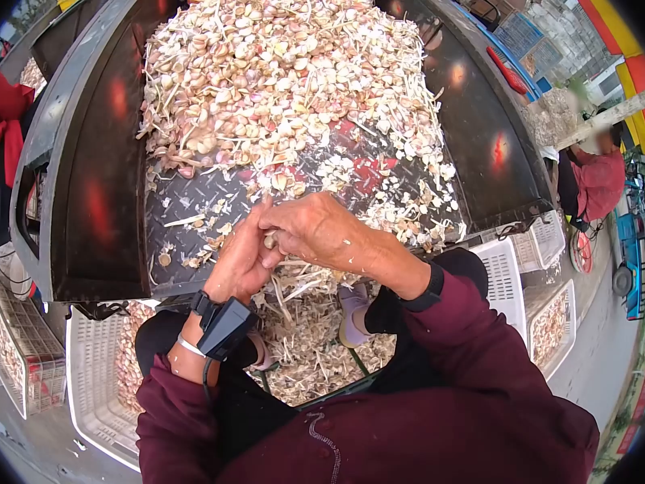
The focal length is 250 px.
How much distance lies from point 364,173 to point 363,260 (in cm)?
27.9

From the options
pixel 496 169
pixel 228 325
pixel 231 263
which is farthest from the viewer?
pixel 496 169

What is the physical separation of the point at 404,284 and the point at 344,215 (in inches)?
3.78

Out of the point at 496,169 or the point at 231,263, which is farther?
the point at 496,169

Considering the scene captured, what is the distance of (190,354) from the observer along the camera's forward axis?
23.2cm

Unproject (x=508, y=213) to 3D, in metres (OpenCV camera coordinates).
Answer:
(0.359, -0.054, 0.379)

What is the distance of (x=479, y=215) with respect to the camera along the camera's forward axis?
0.456 metres

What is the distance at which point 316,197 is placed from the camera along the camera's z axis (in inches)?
9.36

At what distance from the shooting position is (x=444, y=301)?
0.243 metres

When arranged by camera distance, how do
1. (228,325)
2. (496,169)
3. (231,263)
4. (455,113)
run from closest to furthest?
(228,325)
(231,263)
(496,169)
(455,113)

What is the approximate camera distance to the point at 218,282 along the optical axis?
0.261 metres

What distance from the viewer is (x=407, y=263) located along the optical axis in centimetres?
25.1

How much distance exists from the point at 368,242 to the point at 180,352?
245 mm

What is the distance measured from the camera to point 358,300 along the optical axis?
709 mm

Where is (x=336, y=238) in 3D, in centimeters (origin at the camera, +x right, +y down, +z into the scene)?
(1.3, -0.3, 23.4)

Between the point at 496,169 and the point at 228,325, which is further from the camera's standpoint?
the point at 496,169

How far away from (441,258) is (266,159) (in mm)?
339

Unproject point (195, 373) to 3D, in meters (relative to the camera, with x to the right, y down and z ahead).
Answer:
(-0.140, 0.148, 0.222)

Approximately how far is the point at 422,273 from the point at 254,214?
0.675ft

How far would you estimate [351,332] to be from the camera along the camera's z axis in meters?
0.681

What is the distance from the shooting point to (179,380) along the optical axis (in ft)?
0.681

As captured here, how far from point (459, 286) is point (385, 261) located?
10.6 centimetres
